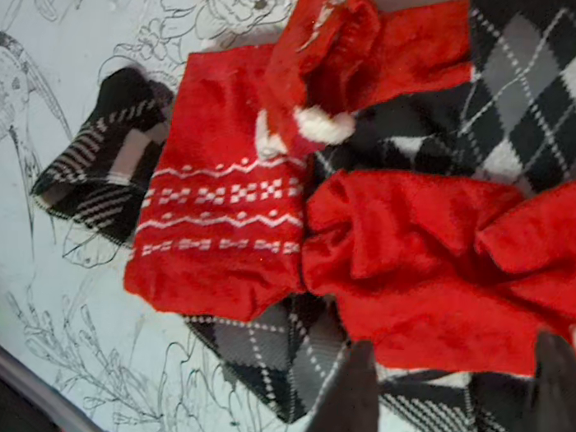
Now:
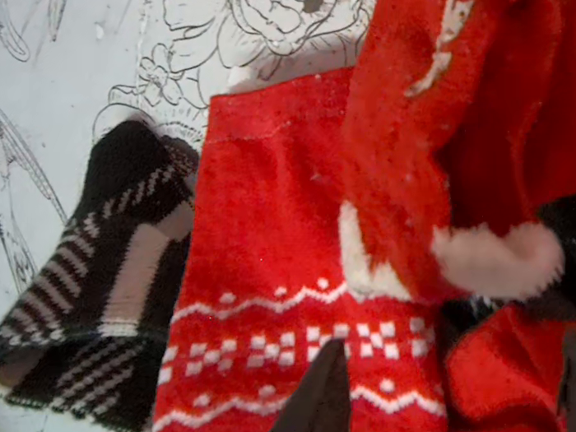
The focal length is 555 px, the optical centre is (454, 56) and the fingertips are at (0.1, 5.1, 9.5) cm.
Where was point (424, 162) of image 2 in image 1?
[296, 78]
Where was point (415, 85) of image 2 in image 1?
[300, 47]
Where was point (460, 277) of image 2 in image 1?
[307, 133]
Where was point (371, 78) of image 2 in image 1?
[283, 46]
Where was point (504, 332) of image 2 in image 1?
[336, 182]
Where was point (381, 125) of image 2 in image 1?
[282, 66]
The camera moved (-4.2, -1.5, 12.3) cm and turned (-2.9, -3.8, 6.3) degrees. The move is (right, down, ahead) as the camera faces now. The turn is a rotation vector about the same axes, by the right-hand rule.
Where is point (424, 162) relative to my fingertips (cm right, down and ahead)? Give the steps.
Match in image 1: (296, 78)
Lens distortion: small
Corrected for the turn = (296, 78) rotated by (2.9, 3.8, -6.3) degrees = (337, 65)
Parallax in y = 65 - 162 = -97 px
Pixels from centre = 65 - 56 = 9 px
Depth = (focal length * move down - pixels from centre * move ahead) / parallax = (555 * (-1.5) - 9 * 12.3) / (-97) = (-832.5 - 110.7) / (-97) = -943.2 / (-97) = 9.7 cm
Right of the camera ≈ -0.5 cm
Down from the camera ≈ 1.7 cm
From the fingertips = (right, down, depth) - fingertips = (-0.5, 1.7, 9.7) - (0.1, 5.1, 9.5) = (-0.6, -3.4, 0.2) cm
If I closed now, would that point be between the fingertips? no
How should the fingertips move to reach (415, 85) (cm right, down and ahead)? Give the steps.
Match in image 1: (300, 47)
Lens distortion: small
Corrected for the turn = (300, 47) rotated by (2.9, 3.8, -6.3) degrees = (337, 34)
Parallax in x = 337 - 415 = -78 px
Pixels from centre = 337 - 454 = -117 px
Depth = (focal length * move right - pixels from centre * move ahead) / parallax = (555 * (-4.2) - (-117) * 12.3) / (-78) = (-2331 - (-1439.1)) / (-78) = -891.9 / (-78) = 11.4 cm
Right of the camera = (x - centre x) * depth / focal length = (415 - 454) * 11.4 / 555 = -0.8 cm
Down from the camera = (y - centre y) * depth / focal length = (85 - 56) * 11.4 / 555 = 0.6 cm
From the fingertips = (right, down, depth) - fingertips = (-0.8, 0.6, 11.4) - (0.1, 5.1, 9.5) = (-0.9, -4.5, 1.9) cm
If I closed now, would that point be between the fingertips? no
